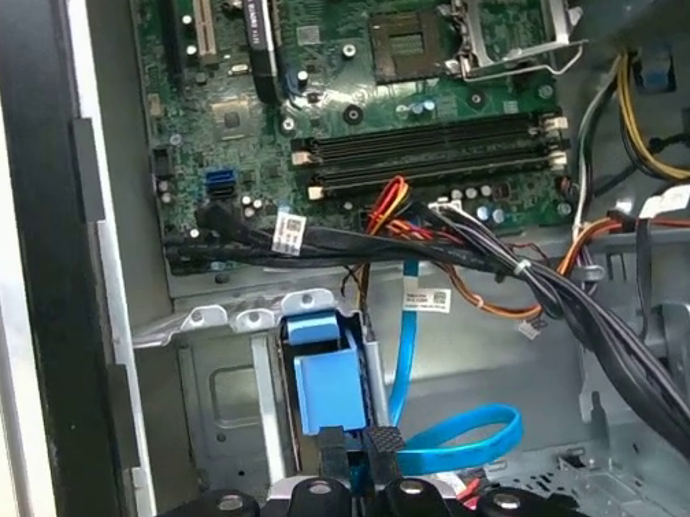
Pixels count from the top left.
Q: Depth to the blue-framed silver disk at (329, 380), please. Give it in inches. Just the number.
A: 7.1
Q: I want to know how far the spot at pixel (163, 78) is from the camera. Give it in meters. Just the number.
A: 0.311
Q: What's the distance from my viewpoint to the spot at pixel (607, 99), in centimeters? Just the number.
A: 32.5
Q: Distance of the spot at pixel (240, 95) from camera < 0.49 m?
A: yep
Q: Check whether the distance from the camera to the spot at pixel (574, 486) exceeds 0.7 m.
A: nope
